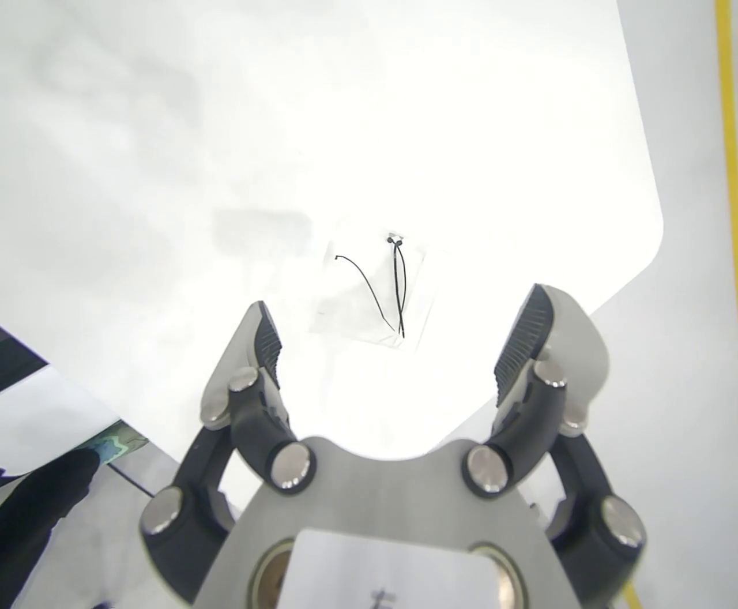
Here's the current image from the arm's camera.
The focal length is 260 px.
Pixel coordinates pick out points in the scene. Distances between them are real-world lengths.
A straight line from the spot at pixel column 676, row 455 to the spot at pixel column 171, row 178 would be 267 cm long.
In the comparison between the spot at pixel column 106, row 480 and the spot at pixel column 203, row 162, the closer to the camera is the spot at pixel column 203, row 162.
Relative to the camera, the spot at pixel column 686, row 500 sits at a depth of 172 cm.
The distance from the camera to the spot at pixel column 432, row 94 is 23 cm.
The camera sees the spot at pixel column 336, row 325 at a depth of 24 cm.
Comparing the spot at pixel column 676, row 455 with the spot at pixel column 171, row 178, the object at greater depth is the spot at pixel column 676, row 455.
The segment joining the spot at pixel column 686, row 500 and the spot at pixel column 336, row 325 has a length of 290 cm.
The spot at pixel column 106, row 480 and the spot at pixel column 203, row 162 are 119 cm apart.
